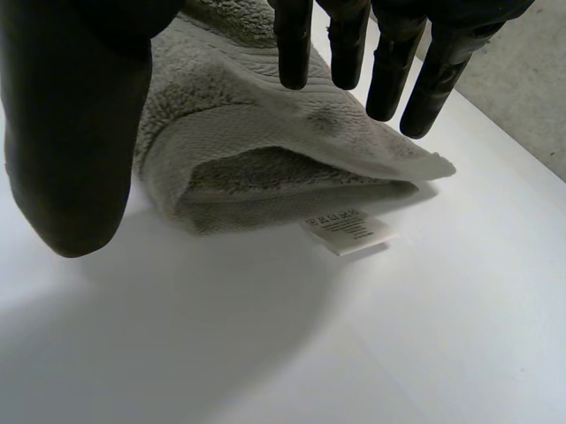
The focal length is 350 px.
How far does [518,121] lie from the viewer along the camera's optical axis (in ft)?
1.754

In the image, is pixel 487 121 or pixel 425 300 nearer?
pixel 425 300

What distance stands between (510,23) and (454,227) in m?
0.452

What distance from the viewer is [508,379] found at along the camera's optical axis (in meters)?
0.169

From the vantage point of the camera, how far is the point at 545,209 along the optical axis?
0.360 metres

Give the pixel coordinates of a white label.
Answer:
[347, 230]

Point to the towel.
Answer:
[238,132]

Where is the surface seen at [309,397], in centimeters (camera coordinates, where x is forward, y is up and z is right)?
(12.3, -6.7, 1.1)

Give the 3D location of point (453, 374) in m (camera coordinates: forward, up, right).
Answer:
(0.156, -0.075, 0.078)

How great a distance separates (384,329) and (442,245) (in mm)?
86

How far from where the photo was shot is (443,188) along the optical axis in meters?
0.263

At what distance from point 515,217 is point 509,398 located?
0.187m

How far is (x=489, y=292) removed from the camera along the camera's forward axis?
20.7cm

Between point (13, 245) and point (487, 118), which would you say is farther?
point (487, 118)

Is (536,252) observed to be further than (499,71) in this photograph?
No

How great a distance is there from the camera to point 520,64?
1.686 feet

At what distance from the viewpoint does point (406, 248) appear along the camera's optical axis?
0.198 metres

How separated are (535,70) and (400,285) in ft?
1.684

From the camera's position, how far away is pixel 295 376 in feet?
0.418
